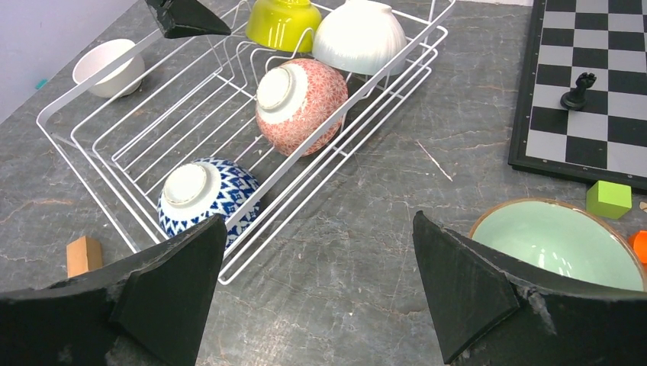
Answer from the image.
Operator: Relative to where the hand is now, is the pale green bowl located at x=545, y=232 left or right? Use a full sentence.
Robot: To reach the pale green bowl located at x=545, y=232, the hand has to go right.
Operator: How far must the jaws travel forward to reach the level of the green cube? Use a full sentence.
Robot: Looking down the gripper's axis, the fingertips are behind the green cube by 0.101 m.
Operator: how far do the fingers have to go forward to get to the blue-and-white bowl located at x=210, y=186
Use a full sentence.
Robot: Ignoring sideways offset, the blue-and-white bowl located at x=210, y=186 is ahead of the fingertips along the tool axis by 0.125 m.
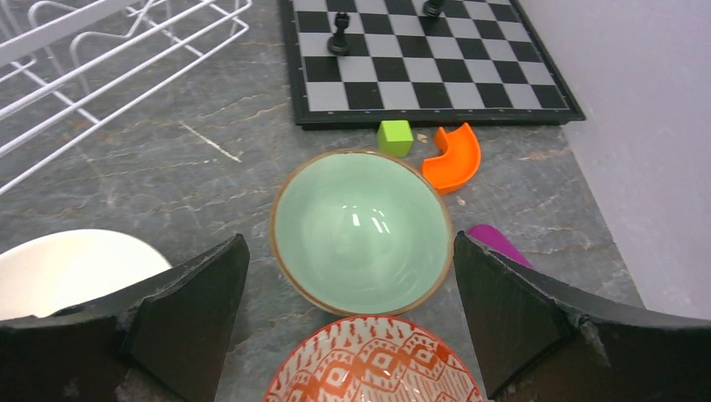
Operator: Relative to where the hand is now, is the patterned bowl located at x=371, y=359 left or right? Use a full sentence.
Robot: To reach the patterned bowl located at x=371, y=359, the hand has to go right.
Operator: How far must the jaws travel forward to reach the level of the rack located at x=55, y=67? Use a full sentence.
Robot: Looking down the gripper's axis, the fingertips are behind the rack by 0.219 m.
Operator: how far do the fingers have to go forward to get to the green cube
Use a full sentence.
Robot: Ignoring sideways offset, the green cube is ahead of the fingertips along the tool axis by 0.167 m.
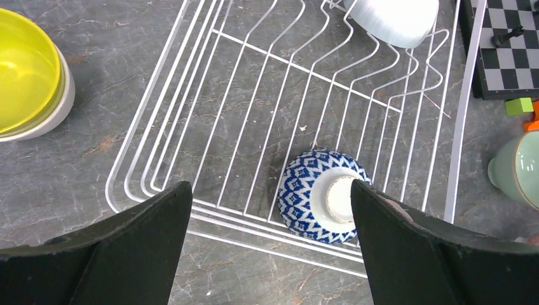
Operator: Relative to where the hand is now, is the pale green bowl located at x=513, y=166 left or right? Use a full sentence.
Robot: To reach the pale green bowl located at x=513, y=166, the hand has to go right.
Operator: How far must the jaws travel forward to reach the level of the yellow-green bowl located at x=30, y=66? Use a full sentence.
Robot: Looking down the gripper's axis, the fingertips are behind the yellow-green bowl located at x=30, y=66 by 0.156 m.
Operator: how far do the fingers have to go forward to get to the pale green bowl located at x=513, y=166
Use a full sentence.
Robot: Ignoring sideways offset, the pale green bowl located at x=513, y=166 is ahead of the fingertips along the tool axis by 0.142 m.
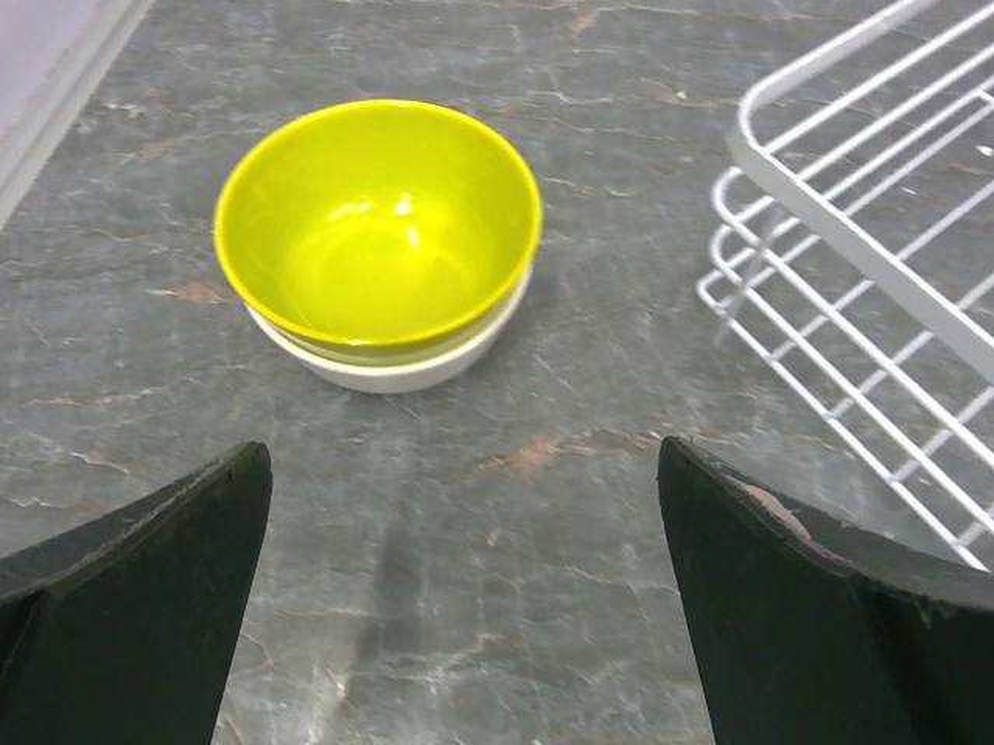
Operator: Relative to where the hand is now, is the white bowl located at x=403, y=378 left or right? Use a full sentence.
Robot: To reach the white bowl, the hand has to go left.
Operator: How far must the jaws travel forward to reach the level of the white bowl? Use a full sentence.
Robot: Looking down the gripper's axis, the fingertips are behind the white bowl by 0.068 m.
